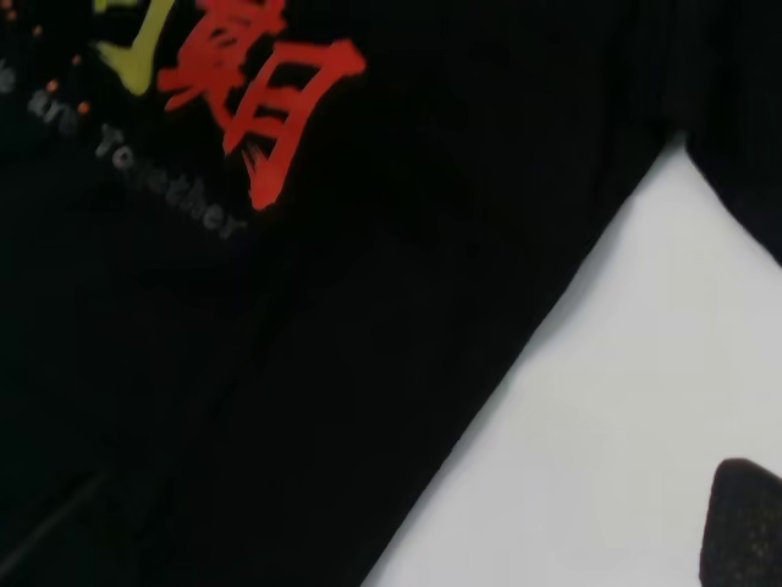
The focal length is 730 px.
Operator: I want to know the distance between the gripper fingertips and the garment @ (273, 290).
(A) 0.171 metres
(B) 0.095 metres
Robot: A
